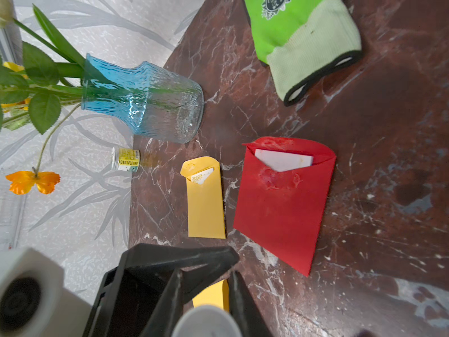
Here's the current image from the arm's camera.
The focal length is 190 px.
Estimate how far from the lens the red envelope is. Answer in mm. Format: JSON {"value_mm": 208}
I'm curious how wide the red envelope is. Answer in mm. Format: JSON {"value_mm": 106}
